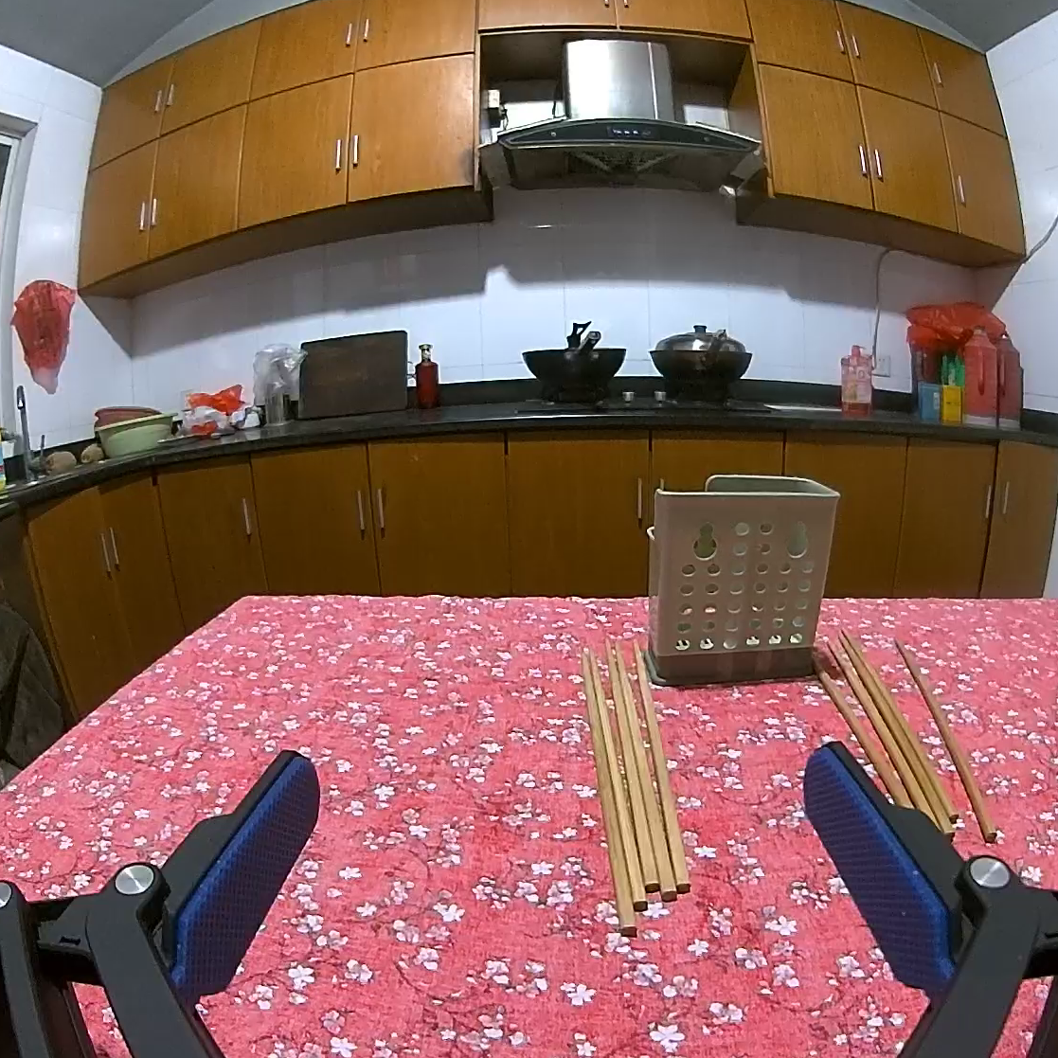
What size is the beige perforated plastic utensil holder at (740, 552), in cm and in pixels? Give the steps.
Real span ≈ 15.6 cm
Opposite edges: (744, 475), (744, 680)
Apparent span = 680 − 475 = 205 px
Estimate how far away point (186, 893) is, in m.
0.07
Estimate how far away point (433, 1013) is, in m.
0.17
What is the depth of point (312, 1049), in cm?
14.9
